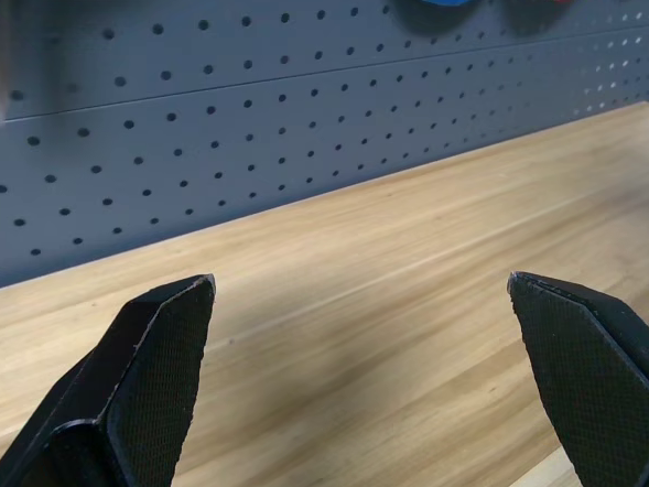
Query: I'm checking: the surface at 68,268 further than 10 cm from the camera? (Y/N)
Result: Y
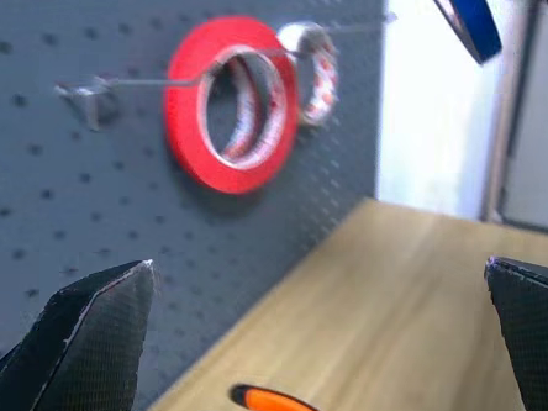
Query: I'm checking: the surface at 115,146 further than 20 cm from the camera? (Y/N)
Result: Y
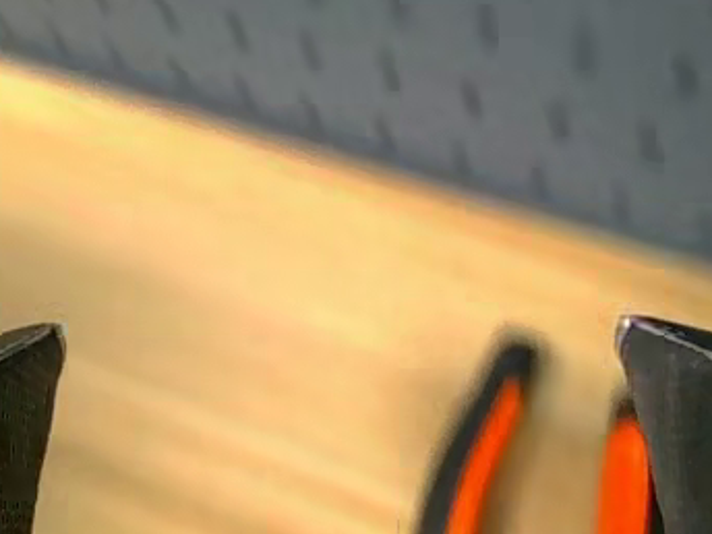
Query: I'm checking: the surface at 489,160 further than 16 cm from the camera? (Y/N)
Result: Y
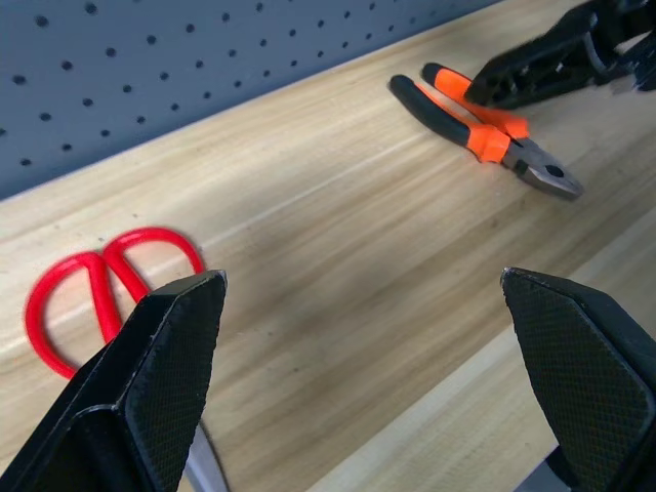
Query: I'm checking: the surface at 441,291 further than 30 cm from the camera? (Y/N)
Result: N
